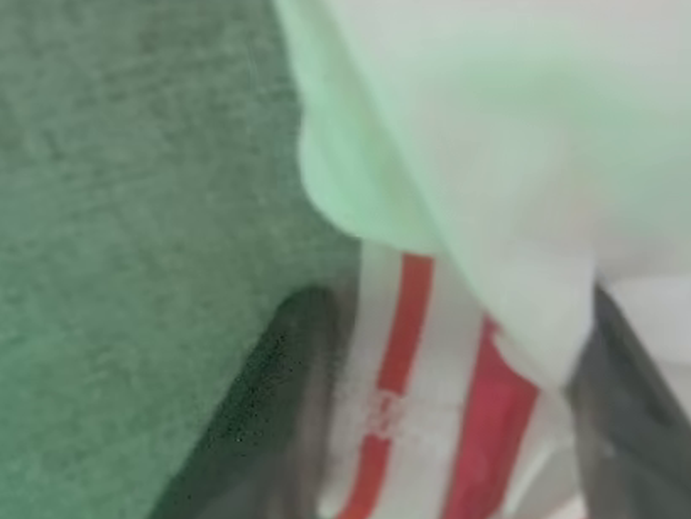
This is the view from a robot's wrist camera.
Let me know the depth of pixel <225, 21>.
7.1 cm

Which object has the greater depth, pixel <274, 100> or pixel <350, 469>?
Pixel <350, 469>

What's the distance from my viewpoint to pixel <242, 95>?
7.5 cm

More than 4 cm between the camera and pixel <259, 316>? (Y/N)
Y

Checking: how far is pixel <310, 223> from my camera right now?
8.1 cm

